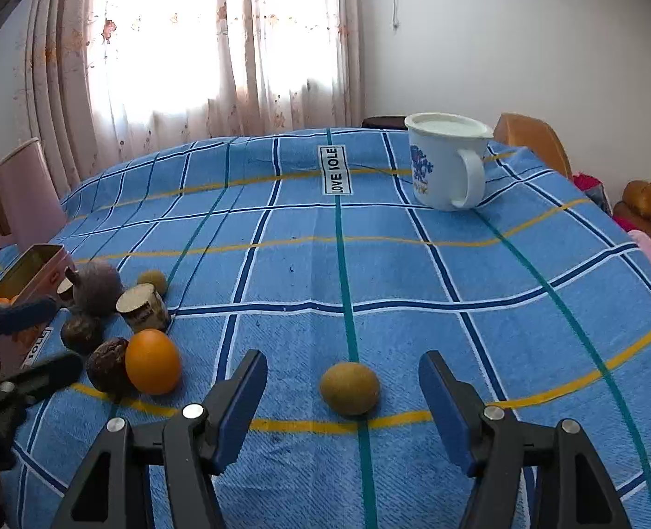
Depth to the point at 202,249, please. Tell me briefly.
Around 0.26 m.
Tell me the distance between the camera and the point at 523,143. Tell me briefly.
The point at 523,143 sits about 0.88 m away.
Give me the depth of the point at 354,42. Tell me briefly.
Approximately 1.77 m.
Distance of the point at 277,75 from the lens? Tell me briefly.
The point at 277,75 sits about 1.44 m away.
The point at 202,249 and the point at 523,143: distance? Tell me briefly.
Straight line: 1.21 m.
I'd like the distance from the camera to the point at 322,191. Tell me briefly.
Its depth is about 0.35 m.
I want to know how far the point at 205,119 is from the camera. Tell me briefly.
1.21 m or so.
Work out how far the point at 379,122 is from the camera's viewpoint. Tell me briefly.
It's 1.80 m away.
